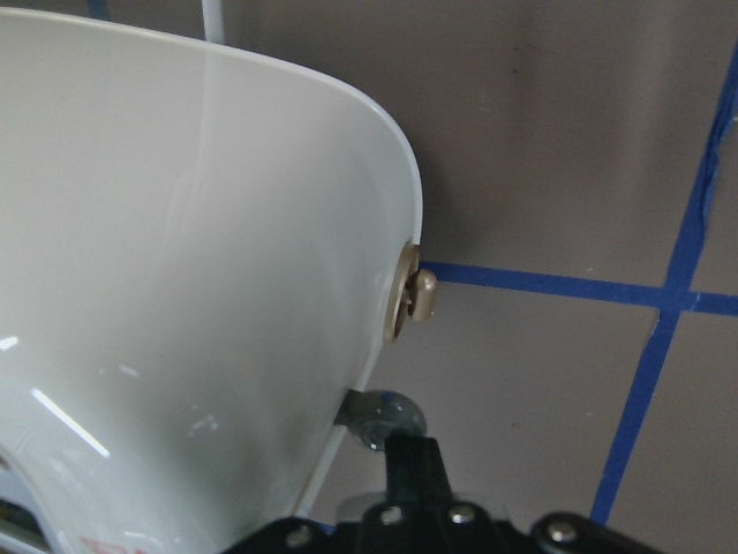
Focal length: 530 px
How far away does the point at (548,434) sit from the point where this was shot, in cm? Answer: 28.4 centimeters.
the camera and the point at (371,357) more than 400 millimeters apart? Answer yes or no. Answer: No.
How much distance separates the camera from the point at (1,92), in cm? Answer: 15.4 centimeters.
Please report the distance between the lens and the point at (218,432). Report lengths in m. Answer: 0.112 meters.
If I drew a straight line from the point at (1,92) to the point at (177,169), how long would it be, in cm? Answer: 6.6 centimeters.
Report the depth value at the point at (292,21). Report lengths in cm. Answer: 20.1 centimeters.
